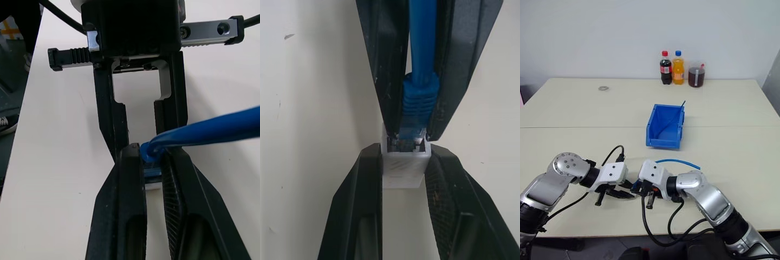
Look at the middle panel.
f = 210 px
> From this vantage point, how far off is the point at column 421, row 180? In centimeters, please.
10.8 cm.
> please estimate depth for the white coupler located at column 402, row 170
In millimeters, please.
Around 93 mm.
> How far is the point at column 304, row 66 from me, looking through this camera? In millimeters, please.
It's 135 mm away.
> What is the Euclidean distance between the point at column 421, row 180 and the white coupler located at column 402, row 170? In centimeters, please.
~2.0 cm
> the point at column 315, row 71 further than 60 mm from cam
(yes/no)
Yes
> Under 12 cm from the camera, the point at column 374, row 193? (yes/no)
Yes
